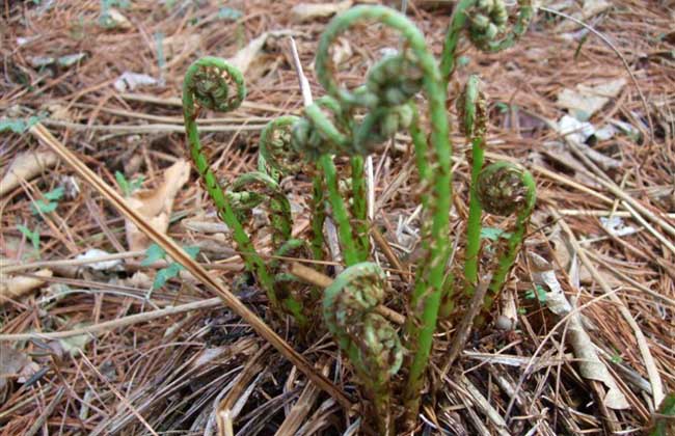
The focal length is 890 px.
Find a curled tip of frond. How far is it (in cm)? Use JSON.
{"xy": [362, 321], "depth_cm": 39.3}
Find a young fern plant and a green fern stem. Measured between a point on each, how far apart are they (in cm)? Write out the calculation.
Young fern plant: at (365, 137), depth ≈ 33.9 cm
Green fern stem: at (437, 180), depth ≈ 34.9 cm
Offset in the image plane ≈ 3.3 cm
Depth offset = 34.9 - 33.9 = 1.0 cm
Straight-line distance = √(offset in the image plane² + depth offset²) = √(3.3² + 1.0²) = 3.4 cm
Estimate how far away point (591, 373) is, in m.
0.493
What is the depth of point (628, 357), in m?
0.519
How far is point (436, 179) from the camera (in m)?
0.349
